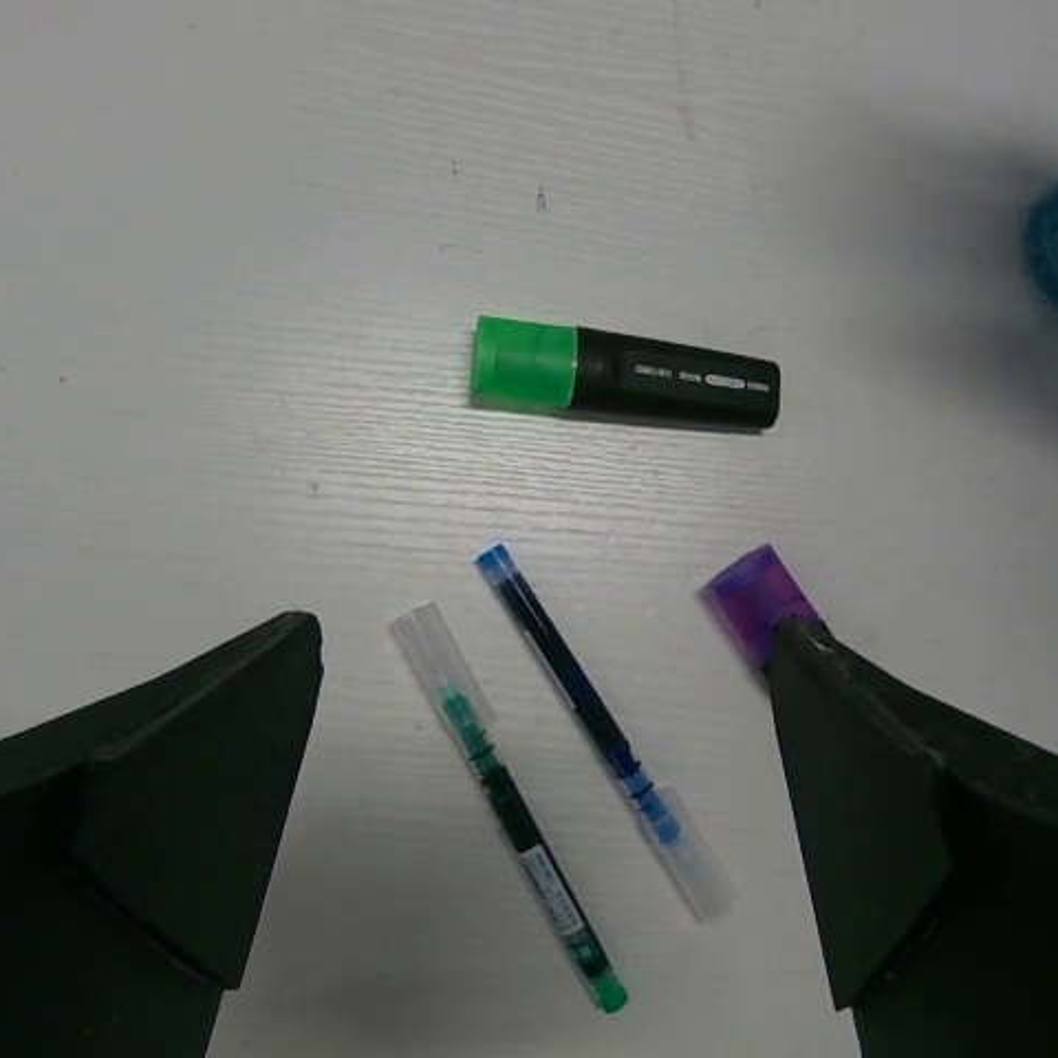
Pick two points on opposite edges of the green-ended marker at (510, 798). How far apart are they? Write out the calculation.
Physical size ≈ 14.1 cm
Edges: (410, 611), (622, 1005)
Apparent size = sqrt((622 - 410)^2 + (1005 - 611)^2) = 447 px
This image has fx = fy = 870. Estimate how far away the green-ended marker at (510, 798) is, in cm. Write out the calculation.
Depth = focal length * physical size / apparent size = 870 * 14.1 / 447 = 27.4 cm
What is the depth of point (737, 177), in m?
0.314
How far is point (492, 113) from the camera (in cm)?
29.8
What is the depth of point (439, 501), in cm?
28.2
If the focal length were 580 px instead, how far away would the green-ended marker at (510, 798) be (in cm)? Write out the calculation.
Depth = focal length * physical size / apparent size = 580 * 14.1 / 447 = 18.3 cm
